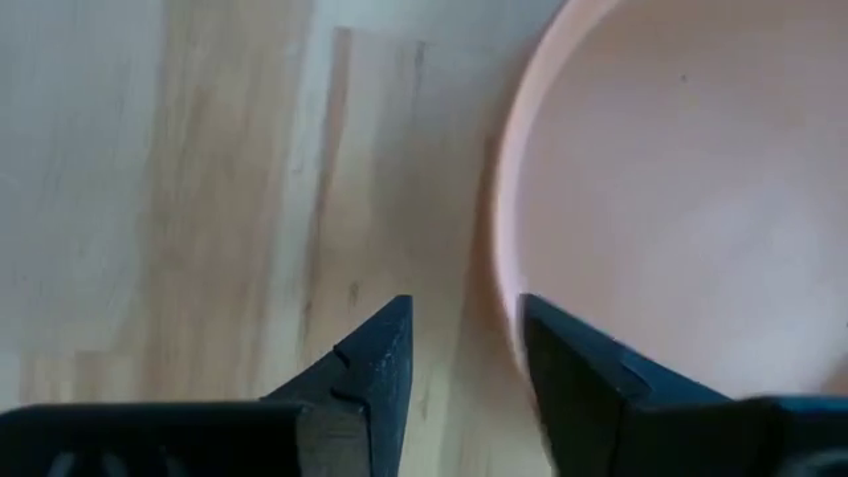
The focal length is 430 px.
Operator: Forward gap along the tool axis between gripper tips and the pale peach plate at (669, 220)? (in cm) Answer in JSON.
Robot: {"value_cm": 3.9}
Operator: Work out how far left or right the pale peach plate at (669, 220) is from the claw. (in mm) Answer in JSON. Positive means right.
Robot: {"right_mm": 68}
